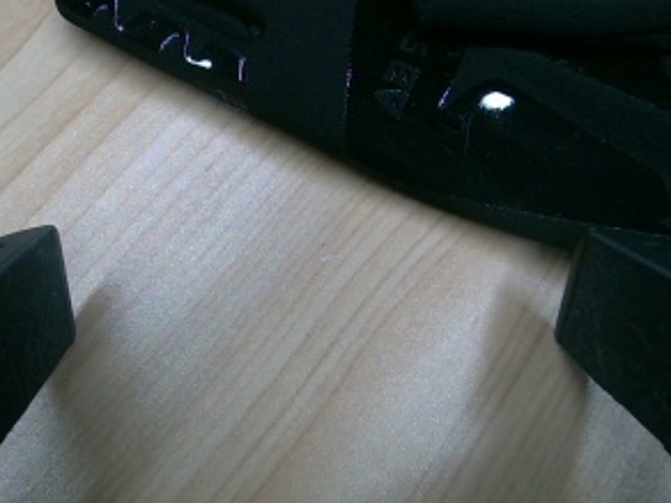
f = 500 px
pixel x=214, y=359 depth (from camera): 92 mm
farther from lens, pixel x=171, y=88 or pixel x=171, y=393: pixel x=171, y=88
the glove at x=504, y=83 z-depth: 109 mm
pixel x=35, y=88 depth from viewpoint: 111 mm
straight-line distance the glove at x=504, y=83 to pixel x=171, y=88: 74 mm
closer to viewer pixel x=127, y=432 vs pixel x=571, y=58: pixel x=127, y=432
